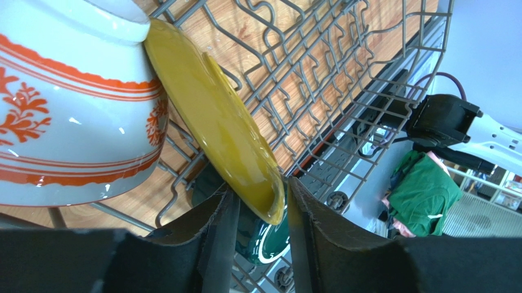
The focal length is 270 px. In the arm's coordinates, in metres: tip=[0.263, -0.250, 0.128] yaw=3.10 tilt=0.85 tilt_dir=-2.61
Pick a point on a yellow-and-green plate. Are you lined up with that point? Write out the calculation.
Yellow-and-green plate: at (208, 116)
Where the gripper would land, going straight down: (168, 125)
Error right in the picture ≈ -0.029 m (as if seen from straight overhead; perspective puts the point's pixel right of the landing spot)
Error up in the picture ≈ 0.045 m
Picture right, in the arm's axes = (cos(yaw), sin(yaw)) = (cos(3.10), sin(3.10)) = (-0.999, 0.042)
Picture up, in the arm's axes = (-sin(yaw), cos(yaw)) = (-0.042, -0.999)
Move = error right · picture right + error up · picture up = -0.029 · (-0.999, 0.042) + 0.045 · (-0.042, -0.999) = (0.027, -0.046) m
Target = tip + move = (0.263, -0.250) + (0.027, -0.046) = (0.290, -0.296) m
Distance to move = √(0.027² + (-0.046)²) = 0.053 m
Lined up (within 0.02 m)? 0.053 ≥ 0.02, so no
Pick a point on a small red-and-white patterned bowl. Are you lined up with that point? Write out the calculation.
Small red-and-white patterned bowl: at (67, 104)
Where the gripper would land, going straight down: (168, 125)
Error right in the picture ≈ -0.077 m
Error up in the picture ≈ 0.059 m
Picture right, in the arm's axes = (cos(yaw), sin(yaw)) = (cos(3.10), sin(3.10)) = (-0.999, 0.042)
Picture up, in the arm's axes = (-sin(yaw), cos(yaw)) = (-0.042, -0.999)
Move = error right · picture right + error up · picture up = -0.077 · (-0.999, 0.042) + 0.059 · (-0.042, -0.999) = (0.074, -0.062) m
Target = tip + move = (0.263, -0.250) + (0.074, -0.062) = (0.337, -0.312) m
Distance to move = √(0.074² + (-0.062)²) = 0.097 m
Lined up (within 0.02 m)? 0.097 ≥ 0.02, so no
